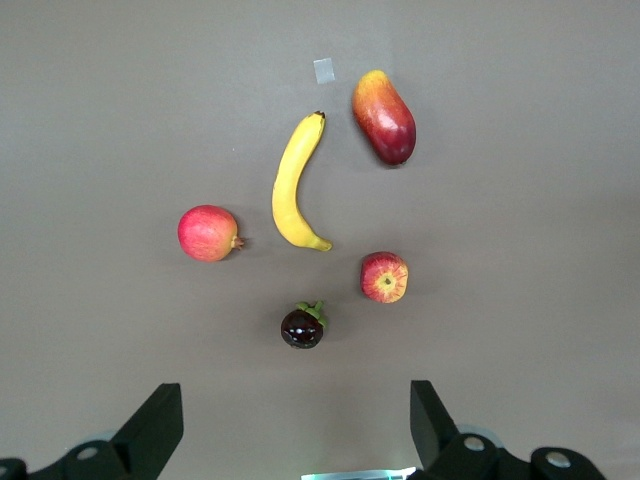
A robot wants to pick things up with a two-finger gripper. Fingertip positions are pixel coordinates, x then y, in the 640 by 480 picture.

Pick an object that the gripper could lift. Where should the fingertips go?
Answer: [[188, 204], [229, 259]]

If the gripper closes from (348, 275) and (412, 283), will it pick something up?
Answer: Yes

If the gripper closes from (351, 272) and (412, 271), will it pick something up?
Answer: Yes

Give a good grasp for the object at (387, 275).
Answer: [[353, 287], [410, 260]]

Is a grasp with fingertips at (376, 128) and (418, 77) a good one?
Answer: No

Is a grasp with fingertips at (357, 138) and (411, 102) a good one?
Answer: Yes

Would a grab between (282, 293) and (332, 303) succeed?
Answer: No

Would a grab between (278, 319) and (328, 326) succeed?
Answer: Yes

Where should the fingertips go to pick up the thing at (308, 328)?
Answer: [[275, 320], [332, 326]]

